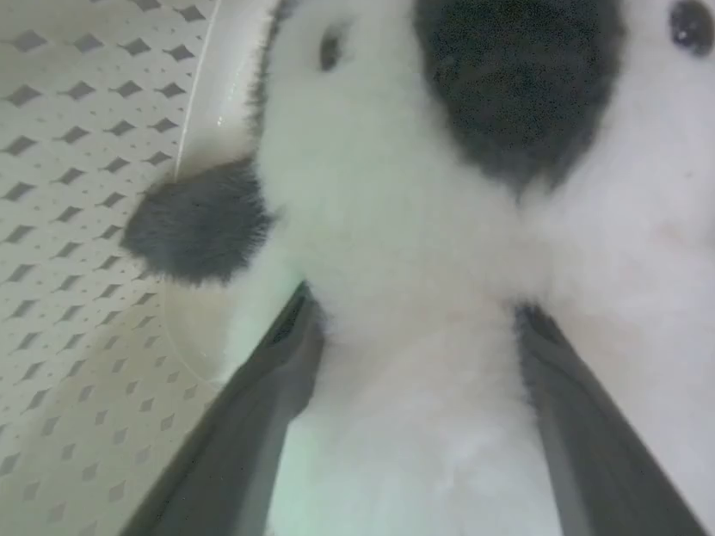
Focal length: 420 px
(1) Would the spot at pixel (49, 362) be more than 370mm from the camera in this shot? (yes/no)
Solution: no
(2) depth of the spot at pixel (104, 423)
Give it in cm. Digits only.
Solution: 17.2
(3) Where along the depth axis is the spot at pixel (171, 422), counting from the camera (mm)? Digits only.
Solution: 193
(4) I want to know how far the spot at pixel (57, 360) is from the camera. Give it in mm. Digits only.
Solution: 157
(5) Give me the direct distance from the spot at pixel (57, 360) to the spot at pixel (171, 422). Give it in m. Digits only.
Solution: 0.055
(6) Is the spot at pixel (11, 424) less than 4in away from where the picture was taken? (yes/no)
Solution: no
